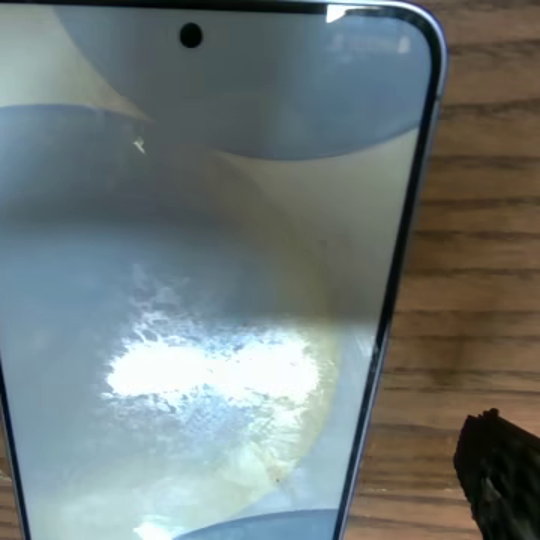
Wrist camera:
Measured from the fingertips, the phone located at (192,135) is 0.06 m away.
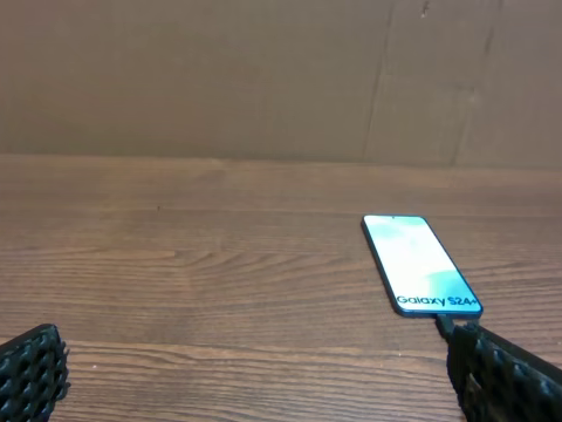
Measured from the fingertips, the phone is 0.30 m away.
